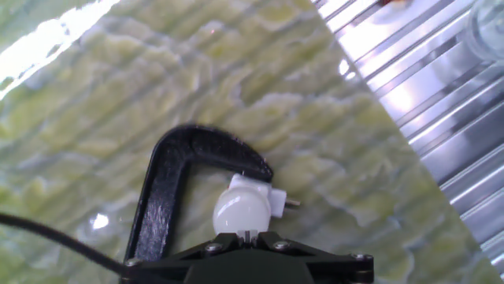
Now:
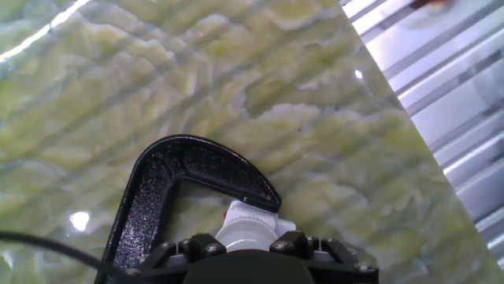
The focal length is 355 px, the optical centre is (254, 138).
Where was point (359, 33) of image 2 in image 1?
[333, 30]
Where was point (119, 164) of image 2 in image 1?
[140, 151]
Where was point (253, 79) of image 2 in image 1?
[247, 74]
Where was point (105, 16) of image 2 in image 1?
[124, 28]
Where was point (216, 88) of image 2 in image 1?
[216, 83]
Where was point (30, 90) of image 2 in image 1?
[65, 94]
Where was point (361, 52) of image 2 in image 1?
[335, 46]
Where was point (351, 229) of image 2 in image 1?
[334, 194]
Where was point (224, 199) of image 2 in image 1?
[228, 176]
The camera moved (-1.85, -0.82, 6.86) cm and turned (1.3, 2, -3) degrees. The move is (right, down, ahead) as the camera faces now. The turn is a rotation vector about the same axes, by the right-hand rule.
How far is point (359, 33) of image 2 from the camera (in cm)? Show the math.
In image 1: (333, 30)
Lens distortion: small
With the camera's turn undone = (333, 30) rotated by (-1.3, -2, 3) degrees = (325, 43)
Parallax in x = 325 - 359 = -34 px
Pixels from centre = 325 - 254 = 71 px
Depth = (focal length * move right - pixels from centre * move ahead) / parallax = (355 * (-1.85) - 71 * 6.86) / (-34) = (-656.75 - 487.06) / (-34) = -1143.81 / (-34) = 33.6 cm
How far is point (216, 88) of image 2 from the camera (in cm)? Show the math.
In image 1: (216, 83)
Lens distortion: small
With the camera's turn undone = (216, 83) rotated by (-1.3, -2, 3) degrees = (206, 89)
Parallax in x = 206 - 216 = -10 px
Pixels from centre = 206 - 254 = -48 px
Depth = (focal length * move right - pixels from centre * move ahead) / parallax = (355 * (-1.85) - (-48) * 6.86) / (-10) = (-656.75 - (-329.28)) / (-10) = -327.47 / (-10) = 32.7 cm
